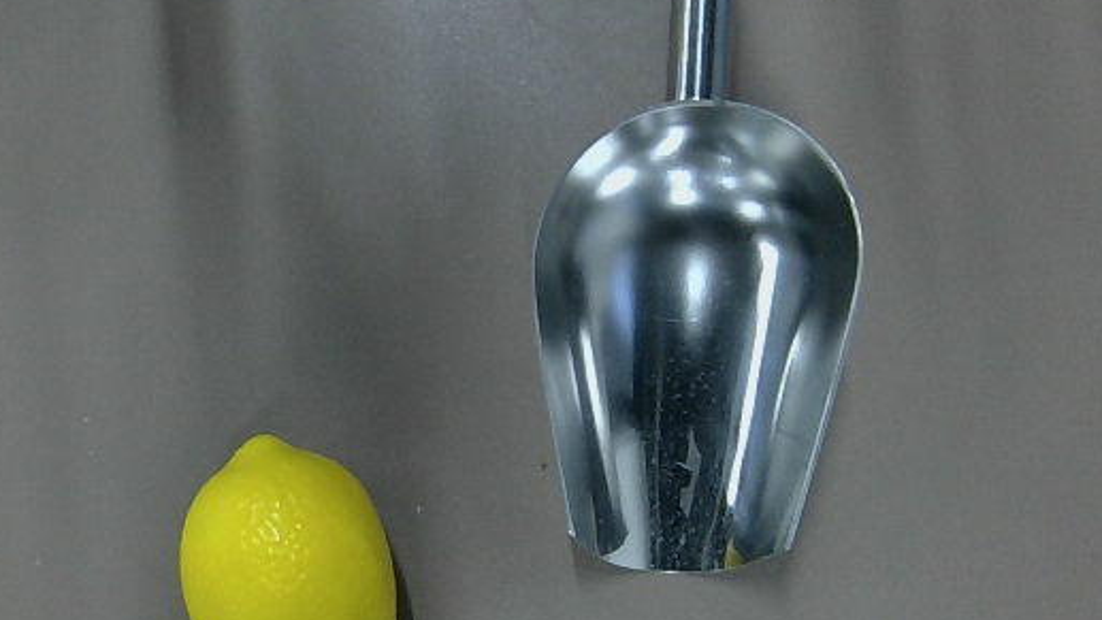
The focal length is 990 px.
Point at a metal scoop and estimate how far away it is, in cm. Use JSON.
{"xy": [700, 344], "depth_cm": 30.2}
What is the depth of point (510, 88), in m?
0.346
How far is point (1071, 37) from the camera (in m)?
0.325
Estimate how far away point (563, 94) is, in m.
0.344
